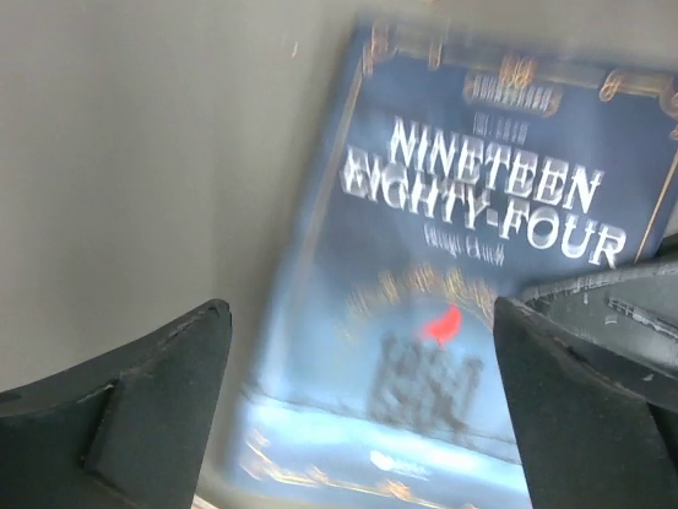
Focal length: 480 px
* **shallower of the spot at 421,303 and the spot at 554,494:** the spot at 554,494
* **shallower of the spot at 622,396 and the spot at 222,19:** the spot at 622,396
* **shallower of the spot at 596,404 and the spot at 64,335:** the spot at 596,404
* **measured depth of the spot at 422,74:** 9 in
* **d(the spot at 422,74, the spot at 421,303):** 4 in
